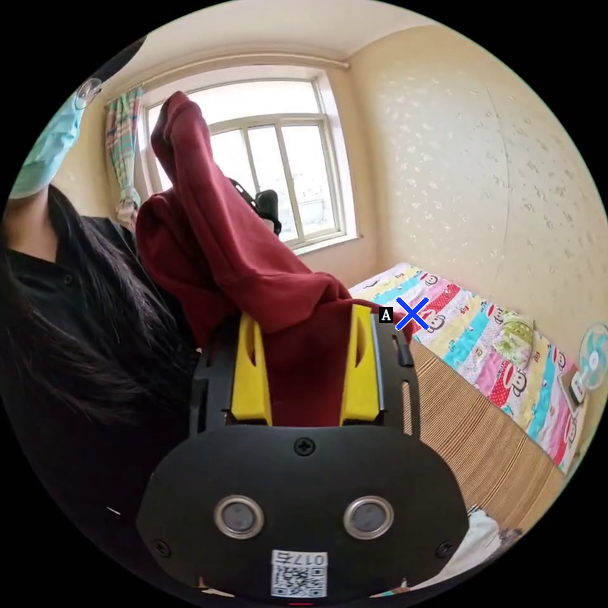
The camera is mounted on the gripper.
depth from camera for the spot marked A About 1.40 metres
